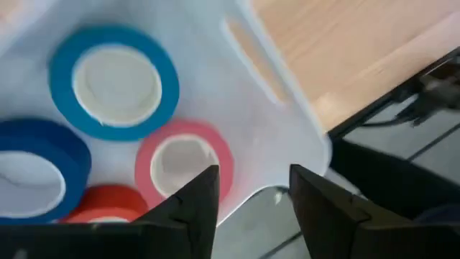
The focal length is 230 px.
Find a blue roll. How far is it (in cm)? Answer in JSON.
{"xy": [91, 37], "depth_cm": 11.7}
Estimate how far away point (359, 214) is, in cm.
6.2
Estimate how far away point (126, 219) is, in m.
0.15
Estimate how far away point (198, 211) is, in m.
0.07
